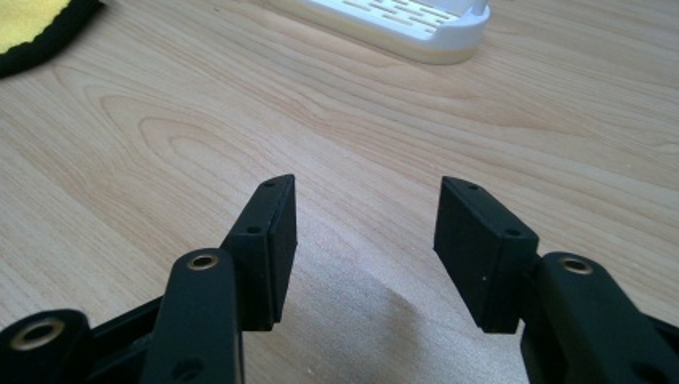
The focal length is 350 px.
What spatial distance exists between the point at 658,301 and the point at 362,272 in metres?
0.108

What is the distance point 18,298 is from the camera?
0.110 metres

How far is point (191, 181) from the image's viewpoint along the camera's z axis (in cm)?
14.5

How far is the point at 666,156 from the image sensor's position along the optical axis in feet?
0.582

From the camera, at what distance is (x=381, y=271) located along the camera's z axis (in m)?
0.125

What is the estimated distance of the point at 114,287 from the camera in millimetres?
114

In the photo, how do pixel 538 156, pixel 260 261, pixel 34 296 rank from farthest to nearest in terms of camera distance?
1. pixel 538 156
2. pixel 34 296
3. pixel 260 261

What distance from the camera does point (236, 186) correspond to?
14.5 centimetres

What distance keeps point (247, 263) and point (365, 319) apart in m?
0.058

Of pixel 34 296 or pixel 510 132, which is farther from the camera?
pixel 510 132

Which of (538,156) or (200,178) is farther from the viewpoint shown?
(538,156)

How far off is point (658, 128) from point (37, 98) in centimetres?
32.8

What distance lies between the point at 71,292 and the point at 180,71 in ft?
0.426

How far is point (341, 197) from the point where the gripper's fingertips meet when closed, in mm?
34

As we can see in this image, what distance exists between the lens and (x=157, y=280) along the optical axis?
117mm

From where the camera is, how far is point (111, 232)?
12.7cm

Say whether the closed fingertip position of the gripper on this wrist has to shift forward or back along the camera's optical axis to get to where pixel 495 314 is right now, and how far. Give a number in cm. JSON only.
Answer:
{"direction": "back", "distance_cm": 3.6}

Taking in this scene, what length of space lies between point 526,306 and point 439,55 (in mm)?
179

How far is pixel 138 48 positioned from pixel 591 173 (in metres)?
0.256

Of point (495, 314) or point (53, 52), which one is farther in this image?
point (53, 52)

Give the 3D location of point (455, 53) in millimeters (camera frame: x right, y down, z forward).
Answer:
(72, -86, 215)

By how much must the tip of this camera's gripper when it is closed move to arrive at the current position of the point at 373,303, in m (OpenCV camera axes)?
(0.003, 0.031, 0.005)

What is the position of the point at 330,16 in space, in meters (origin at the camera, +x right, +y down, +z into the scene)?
(-0.005, -0.117, 0.231)

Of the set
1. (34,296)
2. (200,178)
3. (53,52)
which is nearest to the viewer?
(34,296)

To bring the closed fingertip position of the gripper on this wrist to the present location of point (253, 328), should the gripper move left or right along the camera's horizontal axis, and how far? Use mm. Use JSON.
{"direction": "left", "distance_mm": 27}

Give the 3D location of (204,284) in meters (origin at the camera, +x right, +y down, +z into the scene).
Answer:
(-0.024, 0.016, 0.061)

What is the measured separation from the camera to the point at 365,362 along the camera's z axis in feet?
0.346
